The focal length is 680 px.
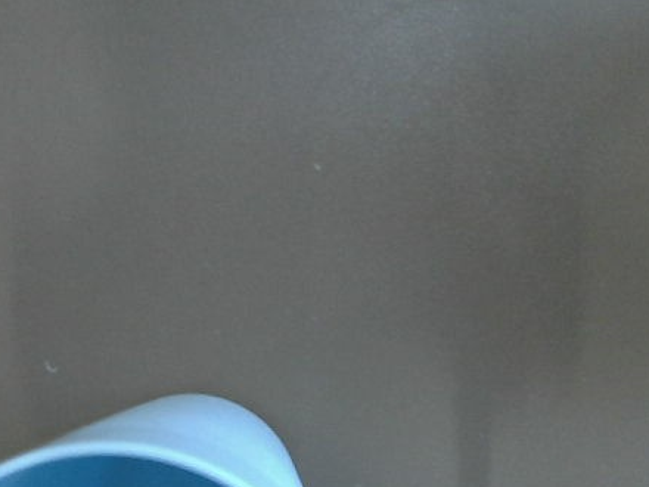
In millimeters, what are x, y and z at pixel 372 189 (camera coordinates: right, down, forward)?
(13, -15, 189)

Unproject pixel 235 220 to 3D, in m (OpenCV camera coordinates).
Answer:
(-0.025, -0.006, 0.188)

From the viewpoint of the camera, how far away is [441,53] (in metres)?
0.190

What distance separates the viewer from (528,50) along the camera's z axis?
0.626ft

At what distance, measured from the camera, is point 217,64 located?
0.618 feet

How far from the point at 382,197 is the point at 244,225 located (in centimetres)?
3.9

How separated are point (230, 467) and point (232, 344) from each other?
0.058 meters

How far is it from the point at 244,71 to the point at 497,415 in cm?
11.8

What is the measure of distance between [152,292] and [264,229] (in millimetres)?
36

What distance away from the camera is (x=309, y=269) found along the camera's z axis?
0.188m

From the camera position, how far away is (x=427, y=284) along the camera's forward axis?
189 mm

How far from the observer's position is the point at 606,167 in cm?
19.1

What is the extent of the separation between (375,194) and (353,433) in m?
0.066

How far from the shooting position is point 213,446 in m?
0.139

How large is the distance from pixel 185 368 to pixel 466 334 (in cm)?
7.9

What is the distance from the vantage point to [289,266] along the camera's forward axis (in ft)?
0.617

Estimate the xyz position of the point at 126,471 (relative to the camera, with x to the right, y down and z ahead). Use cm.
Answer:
(-5.5, 6.3, 18.4)

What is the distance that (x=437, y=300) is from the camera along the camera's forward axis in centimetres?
18.9
